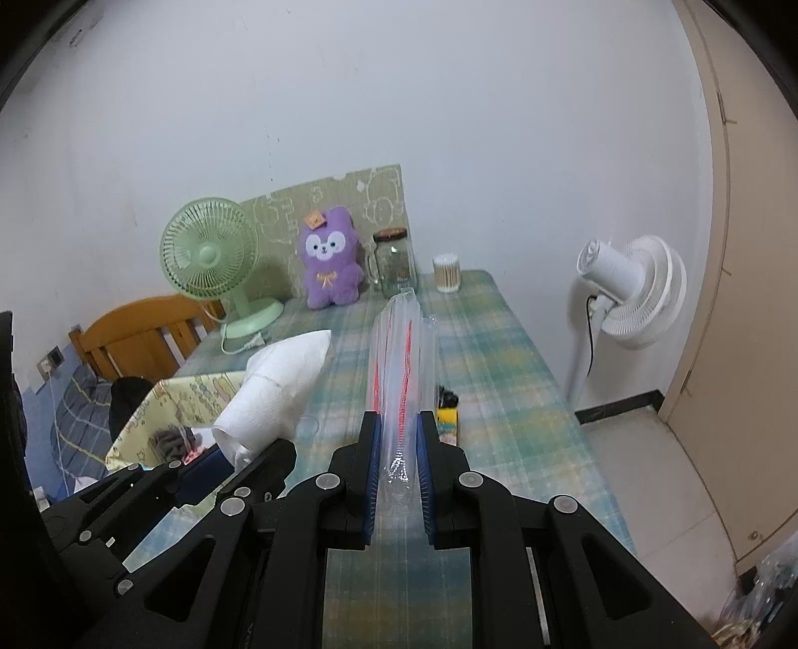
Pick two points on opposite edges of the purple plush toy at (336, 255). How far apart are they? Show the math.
Actual size ≈ 12.2 cm
Opposite edges: (303, 262), (357, 252)
Size in pixels = √((357 - 303)² + (262 - 252)²) = 55 px
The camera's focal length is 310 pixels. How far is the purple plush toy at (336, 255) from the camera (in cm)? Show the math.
Distance from the camera = focal length · actual size / size in pixels = 310 · 12.2 / 55 = 68.8 cm
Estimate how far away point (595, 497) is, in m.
0.22
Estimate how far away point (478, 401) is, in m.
0.37
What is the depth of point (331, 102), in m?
0.52
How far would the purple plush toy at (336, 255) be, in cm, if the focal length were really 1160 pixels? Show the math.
Distance from the camera = focal length · actual size / size in pixels = 1160 · 12.2 / 55 = 257.3 cm
